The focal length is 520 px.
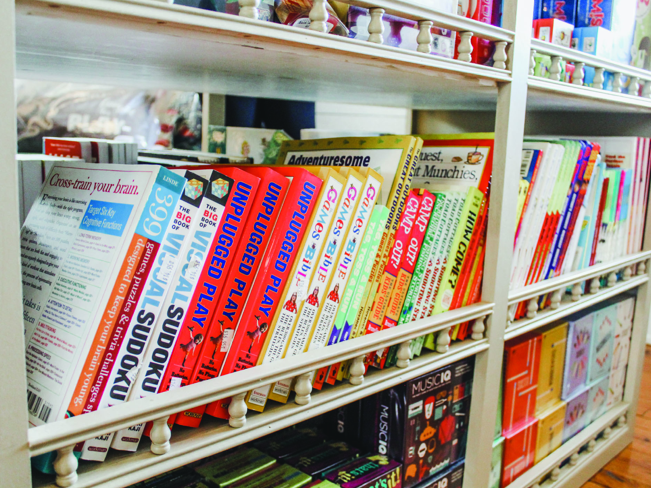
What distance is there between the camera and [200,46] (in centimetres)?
60

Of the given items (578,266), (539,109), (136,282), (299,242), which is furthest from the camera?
(539,109)

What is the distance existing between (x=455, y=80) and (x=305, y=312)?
43 centimetres

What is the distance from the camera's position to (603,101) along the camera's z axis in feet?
3.76

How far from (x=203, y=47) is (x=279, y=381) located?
0.42 metres

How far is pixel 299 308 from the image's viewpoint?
68 cm

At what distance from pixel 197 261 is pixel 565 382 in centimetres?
110

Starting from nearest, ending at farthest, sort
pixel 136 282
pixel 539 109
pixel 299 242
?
pixel 136 282 → pixel 299 242 → pixel 539 109

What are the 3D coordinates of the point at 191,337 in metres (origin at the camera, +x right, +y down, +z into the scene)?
(-0.15, 0.11, 0.59)

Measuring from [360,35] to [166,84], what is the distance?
67cm

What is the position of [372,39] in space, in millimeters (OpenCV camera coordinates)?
(58, -250, 634)

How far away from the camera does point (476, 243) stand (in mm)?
903

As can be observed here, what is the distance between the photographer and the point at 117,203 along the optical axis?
57 cm

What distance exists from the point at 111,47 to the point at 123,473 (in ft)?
1.58

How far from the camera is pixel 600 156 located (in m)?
1.34

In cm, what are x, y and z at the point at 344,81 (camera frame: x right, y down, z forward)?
(3, -28, 90)

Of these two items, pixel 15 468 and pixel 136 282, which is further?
pixel 136 282

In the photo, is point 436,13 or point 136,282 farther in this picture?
point 436,13

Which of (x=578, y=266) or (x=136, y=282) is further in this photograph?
(x=578, y=266)

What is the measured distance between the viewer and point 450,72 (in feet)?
2.45

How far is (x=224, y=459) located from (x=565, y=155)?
90cm

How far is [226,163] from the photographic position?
3.57 feet

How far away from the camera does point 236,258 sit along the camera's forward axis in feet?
2.03
